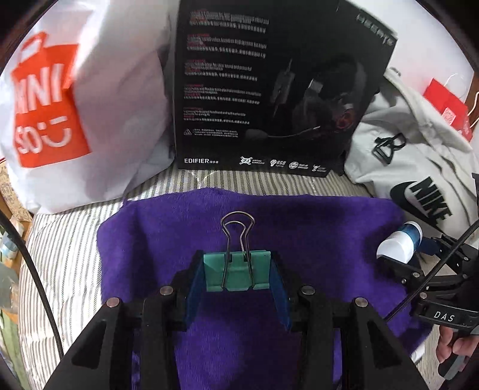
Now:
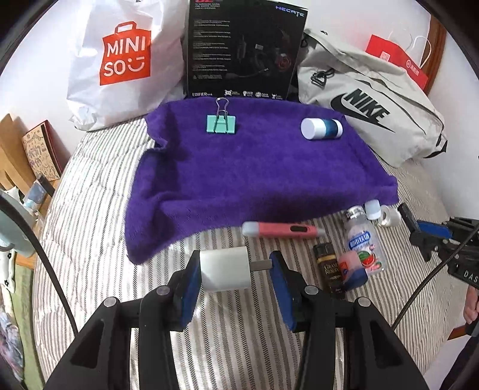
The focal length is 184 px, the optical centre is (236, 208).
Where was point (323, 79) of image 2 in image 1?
[390, 152]
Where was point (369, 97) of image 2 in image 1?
[438, 191]
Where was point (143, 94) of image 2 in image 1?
[91, 179]
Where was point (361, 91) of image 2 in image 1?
[432, 182]
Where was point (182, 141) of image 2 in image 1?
hidden
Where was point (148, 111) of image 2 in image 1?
[109, 199]
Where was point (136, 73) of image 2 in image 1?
[63, 151]
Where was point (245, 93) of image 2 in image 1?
[273, 163]
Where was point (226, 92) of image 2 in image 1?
[243, 160]
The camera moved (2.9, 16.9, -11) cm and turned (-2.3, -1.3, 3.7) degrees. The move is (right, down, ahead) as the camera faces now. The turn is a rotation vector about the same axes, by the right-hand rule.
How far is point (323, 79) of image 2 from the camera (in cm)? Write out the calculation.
Same point in image 1: (390, 152)
Lens distortion: too large to triangulate
Depth ≈ 28.2 cm
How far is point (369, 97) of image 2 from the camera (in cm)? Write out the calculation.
Same point in image 1: (438, 191)
Lens distortion: too large to triangulate
Depth ≈ 24.1 cm
